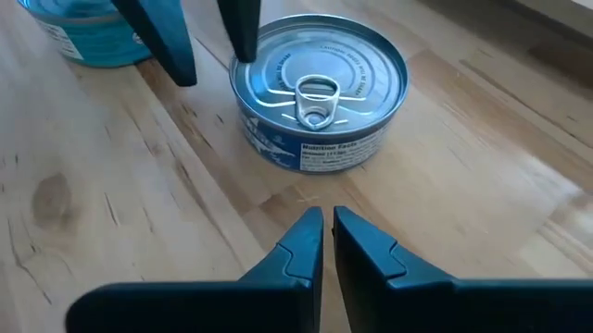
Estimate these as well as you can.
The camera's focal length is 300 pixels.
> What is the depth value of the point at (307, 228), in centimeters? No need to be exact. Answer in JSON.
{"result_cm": 8}
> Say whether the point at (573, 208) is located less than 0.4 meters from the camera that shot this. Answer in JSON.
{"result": true}
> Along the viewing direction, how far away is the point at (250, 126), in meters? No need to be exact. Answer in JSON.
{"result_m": 0.14}
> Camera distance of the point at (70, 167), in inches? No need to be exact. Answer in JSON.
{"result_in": 6}
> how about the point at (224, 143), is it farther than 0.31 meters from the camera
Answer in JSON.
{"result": false}
